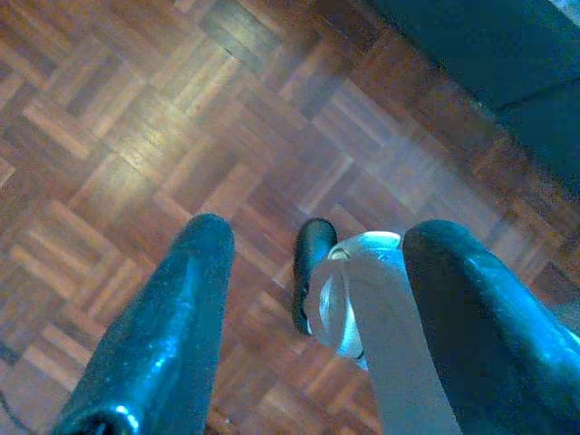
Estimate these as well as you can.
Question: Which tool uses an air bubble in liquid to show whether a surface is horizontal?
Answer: A spirit level

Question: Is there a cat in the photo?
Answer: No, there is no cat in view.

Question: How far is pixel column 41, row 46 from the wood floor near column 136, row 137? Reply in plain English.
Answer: approx 20.9 cm

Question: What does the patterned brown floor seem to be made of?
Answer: Wood parquet

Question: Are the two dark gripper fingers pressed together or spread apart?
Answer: The two gripper fingers are spread apart.

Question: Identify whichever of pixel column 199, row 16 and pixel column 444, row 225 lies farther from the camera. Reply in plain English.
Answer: Pixel column 199, row 16 is further away.

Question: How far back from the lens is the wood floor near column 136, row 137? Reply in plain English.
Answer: 62.4 cm.

